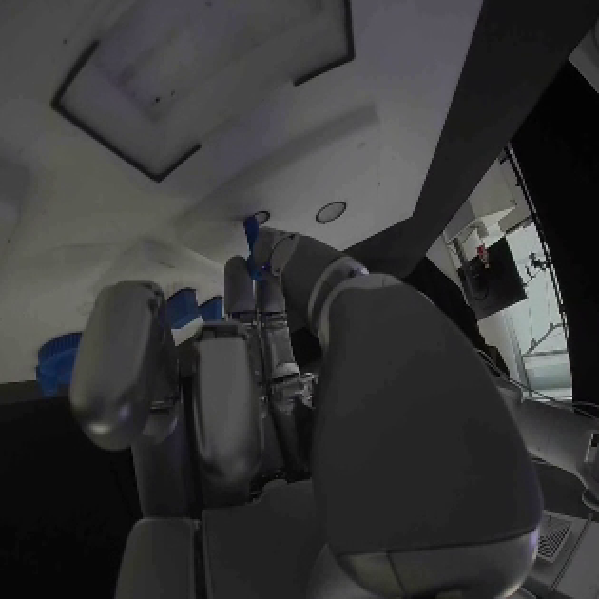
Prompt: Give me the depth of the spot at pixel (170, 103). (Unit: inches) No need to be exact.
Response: 2

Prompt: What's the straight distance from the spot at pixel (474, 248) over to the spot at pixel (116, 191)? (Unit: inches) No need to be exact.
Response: 75

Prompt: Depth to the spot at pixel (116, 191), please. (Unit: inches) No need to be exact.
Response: 3

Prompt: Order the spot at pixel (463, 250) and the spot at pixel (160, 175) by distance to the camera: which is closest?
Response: spot at pixel (160, 175)

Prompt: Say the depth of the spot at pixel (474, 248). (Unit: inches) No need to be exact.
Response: 58

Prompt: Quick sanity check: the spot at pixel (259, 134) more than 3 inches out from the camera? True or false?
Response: true

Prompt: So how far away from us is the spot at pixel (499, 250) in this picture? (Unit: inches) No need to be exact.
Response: 51

